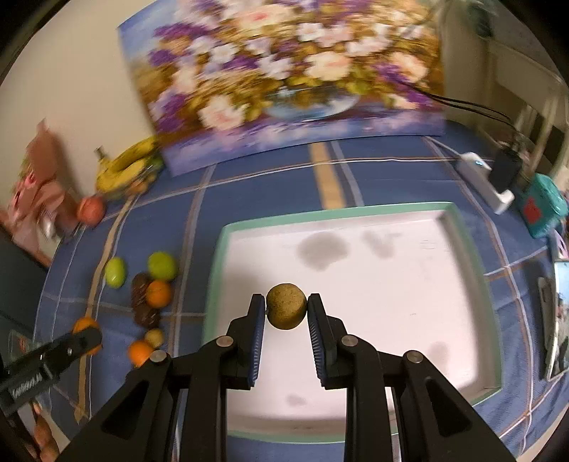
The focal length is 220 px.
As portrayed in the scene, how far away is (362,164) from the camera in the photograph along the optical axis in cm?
31.1

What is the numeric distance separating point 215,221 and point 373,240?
0.706 ft

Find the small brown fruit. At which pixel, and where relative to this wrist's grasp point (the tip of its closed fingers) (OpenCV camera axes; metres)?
[286, 311], offset (0.001, -0.001, -0.017)

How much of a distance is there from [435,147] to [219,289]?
44.0 centimetres

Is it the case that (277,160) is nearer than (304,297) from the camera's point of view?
No

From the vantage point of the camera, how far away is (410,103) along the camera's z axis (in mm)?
294

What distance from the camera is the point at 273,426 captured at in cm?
15.3

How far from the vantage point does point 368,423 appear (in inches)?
1.56

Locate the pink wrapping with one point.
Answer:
[39,199]

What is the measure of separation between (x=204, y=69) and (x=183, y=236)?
0.290 metres

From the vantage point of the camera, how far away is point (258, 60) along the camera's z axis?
0.859ft

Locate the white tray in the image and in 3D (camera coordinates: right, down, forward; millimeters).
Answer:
(359,284), at (79, 42, 215)

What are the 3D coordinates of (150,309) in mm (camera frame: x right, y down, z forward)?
(-161, 80, 222)

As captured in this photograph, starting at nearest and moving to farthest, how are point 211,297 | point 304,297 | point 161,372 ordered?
point 161,372 → point 304,297 → point 211,297

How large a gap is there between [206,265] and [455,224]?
0.322 meters

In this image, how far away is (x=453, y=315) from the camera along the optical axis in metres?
0.169

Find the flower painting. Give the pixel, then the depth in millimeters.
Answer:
[284, 71], 277 millimeters

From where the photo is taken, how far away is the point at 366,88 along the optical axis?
288 mm

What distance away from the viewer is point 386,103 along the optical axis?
0.302m

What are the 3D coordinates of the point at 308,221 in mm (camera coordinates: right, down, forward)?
(29, -26, 252)

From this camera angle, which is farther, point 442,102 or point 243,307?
point 442,102
